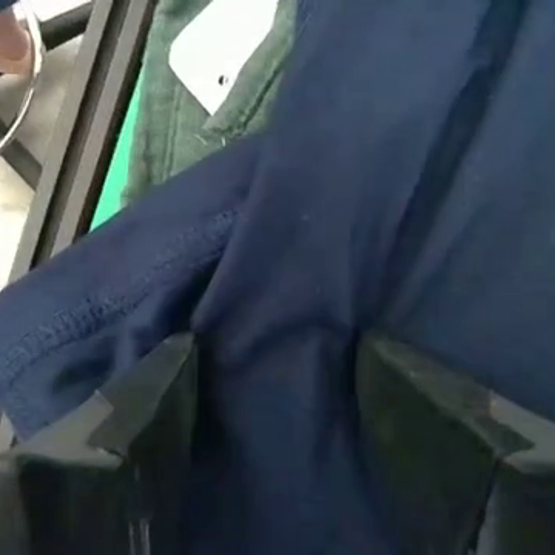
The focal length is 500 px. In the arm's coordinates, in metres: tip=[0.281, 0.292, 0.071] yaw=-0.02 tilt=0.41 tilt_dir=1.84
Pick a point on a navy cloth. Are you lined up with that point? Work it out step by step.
Navy cloth: at (464, 205)
Spot straight below the gripper: (275, 363)
Gap right in the image ≈ 0.034 m
Gap up in the image ≈ 0.032 m
Image right, in the arm's axes = (cos(yaw), sin(yaw)) = (cos(-0.02), sin(-0.02)) = (1.000, -0.020)
Image up, in the arm's axes = (-sin(yaw), cos(yaw)) = (0.020, 1.000)
Move = gap right * image right + gap up * image up = 0.034 * (1.000, -0.020) + 0.032 * (0.020, 1.000) = (0.035, 0.031) m
Target = tip + move = (0.281, 0.292) + (0.035, 0.031) = (0.316, 0.323) m
Distance to move = sqrt(0.035^2 + 0.031^2) = 0.047 m
Lined up (within 0.02 m)? 0.047 >= 0.02, so no
